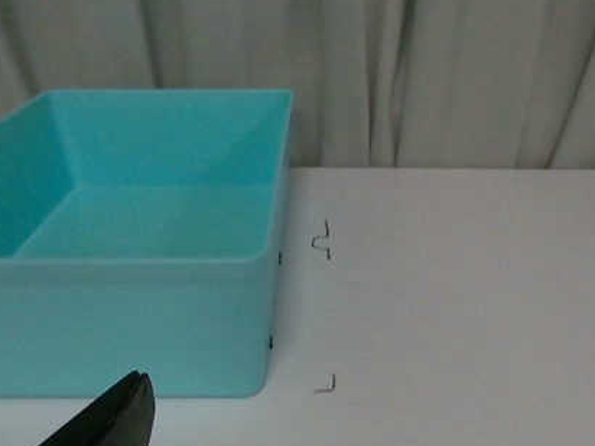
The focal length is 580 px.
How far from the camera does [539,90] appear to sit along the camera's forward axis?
0.60m

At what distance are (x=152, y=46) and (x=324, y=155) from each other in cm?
20.6

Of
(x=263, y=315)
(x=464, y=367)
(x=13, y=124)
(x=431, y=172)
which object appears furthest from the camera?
(x=431, y=172)

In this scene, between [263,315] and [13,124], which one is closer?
[263,315]

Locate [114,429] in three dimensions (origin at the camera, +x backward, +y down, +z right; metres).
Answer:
(-0.084, 0.030, -0.027)

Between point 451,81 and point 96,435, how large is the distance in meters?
0.56

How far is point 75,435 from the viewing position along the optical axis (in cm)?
8.1

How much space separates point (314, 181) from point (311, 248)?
0.476 ft

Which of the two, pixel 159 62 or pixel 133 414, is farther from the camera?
pixel 159 62

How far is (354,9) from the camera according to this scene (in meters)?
0.55

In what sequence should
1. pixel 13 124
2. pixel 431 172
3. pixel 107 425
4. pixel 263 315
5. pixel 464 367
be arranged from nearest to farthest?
pixel 107 425
pixel 263 315
pixel 464 367
pixel 13 124
pixel 431 172

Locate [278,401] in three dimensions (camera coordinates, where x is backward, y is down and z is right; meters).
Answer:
(-0.366, 0.115, -0.012)

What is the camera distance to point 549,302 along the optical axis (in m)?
0.46

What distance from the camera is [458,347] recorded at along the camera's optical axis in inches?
16.24

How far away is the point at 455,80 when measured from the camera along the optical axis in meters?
0.58

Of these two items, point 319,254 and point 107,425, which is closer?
point 107,425

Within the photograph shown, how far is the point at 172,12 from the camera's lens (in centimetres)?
57.8

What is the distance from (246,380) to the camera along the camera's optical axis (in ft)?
1.14

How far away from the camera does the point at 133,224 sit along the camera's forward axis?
1.860ft

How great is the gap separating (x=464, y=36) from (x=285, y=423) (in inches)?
16.05

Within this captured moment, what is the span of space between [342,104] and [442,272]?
0.669 feet

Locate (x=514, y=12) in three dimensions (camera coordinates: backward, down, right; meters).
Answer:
(-0.547, -0.200, 0.206)

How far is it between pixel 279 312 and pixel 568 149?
388 mm
